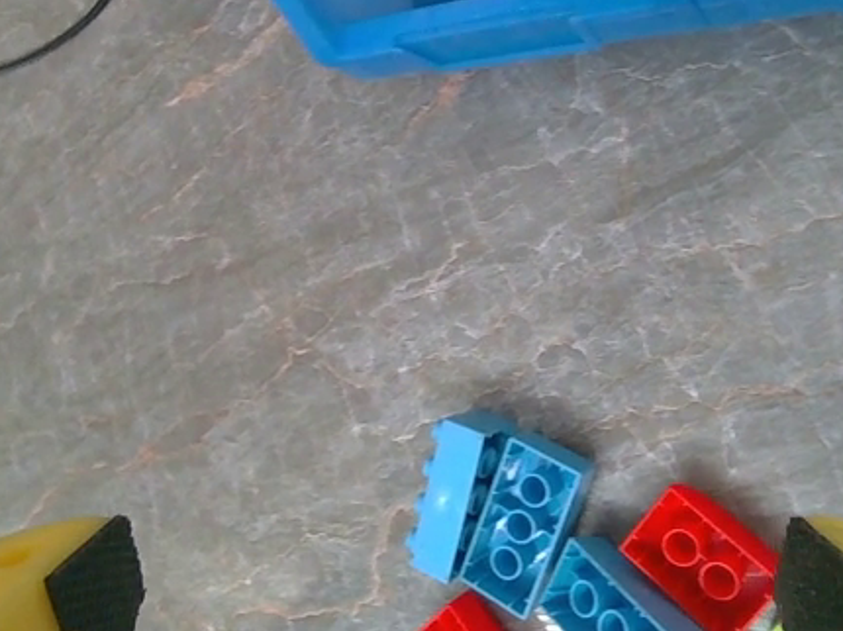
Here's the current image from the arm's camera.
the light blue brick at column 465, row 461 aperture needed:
2.4 cm
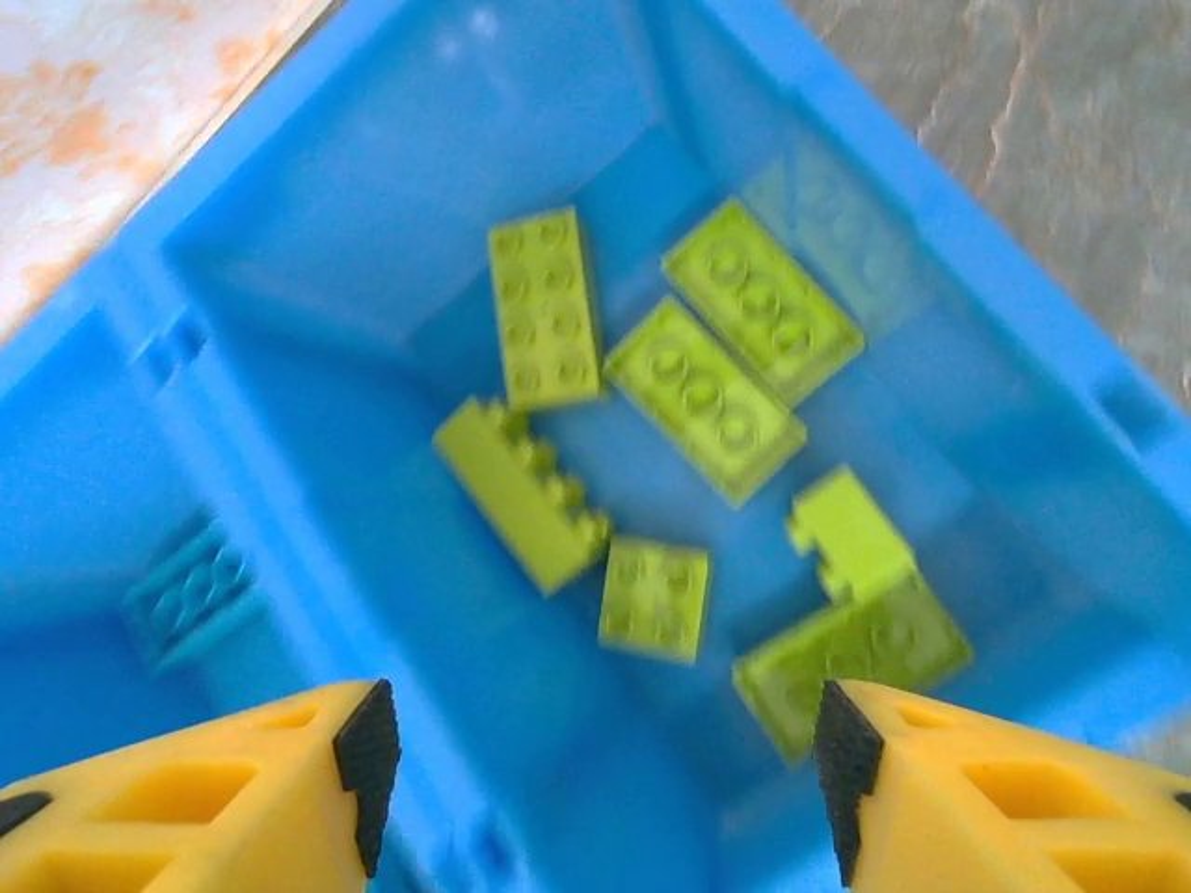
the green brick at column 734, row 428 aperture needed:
3.2 cm
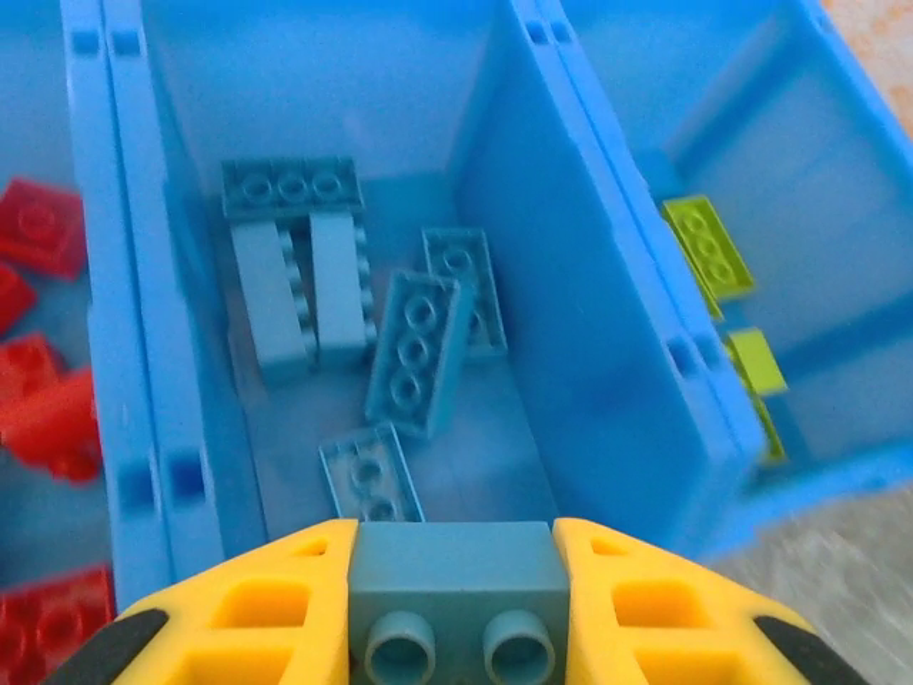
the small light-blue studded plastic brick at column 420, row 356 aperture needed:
3.7 cm
